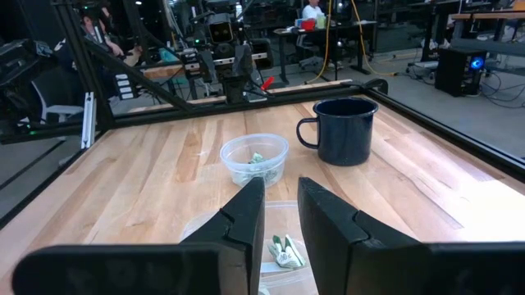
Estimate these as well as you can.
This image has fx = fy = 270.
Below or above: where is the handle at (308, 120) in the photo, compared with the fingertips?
above

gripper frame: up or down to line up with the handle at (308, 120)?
down

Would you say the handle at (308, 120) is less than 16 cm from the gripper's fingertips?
no

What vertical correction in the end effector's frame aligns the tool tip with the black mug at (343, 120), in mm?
down by 45 mm

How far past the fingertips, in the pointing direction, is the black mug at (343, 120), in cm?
29.1 cm

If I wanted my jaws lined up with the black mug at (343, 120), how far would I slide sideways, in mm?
right by 111 mm

